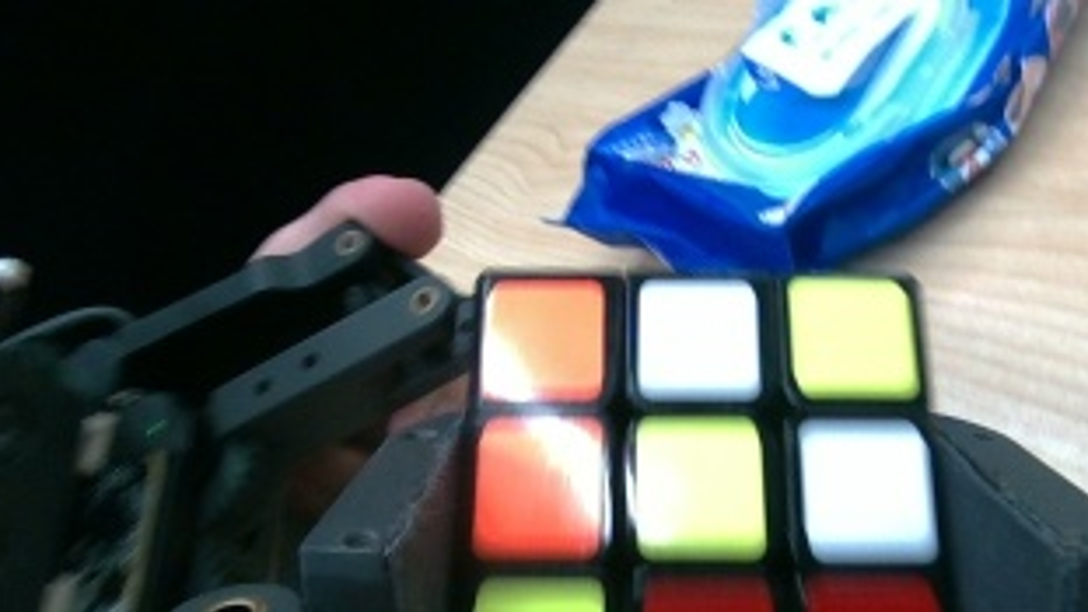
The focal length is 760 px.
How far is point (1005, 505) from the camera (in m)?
0.072
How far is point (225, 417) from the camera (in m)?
0.132
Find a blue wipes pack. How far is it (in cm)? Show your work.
Position in the image: (813, 148)
Edge pixels: (603, 136), (1016, 136)
Span in pixels = 1016 - 603 = 413 px
True span ≈ 13.6 cm
Distance = focal length · true span / span in pixels = 760 · 13.6 / 413 = 25.0 cm
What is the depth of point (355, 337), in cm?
13.0
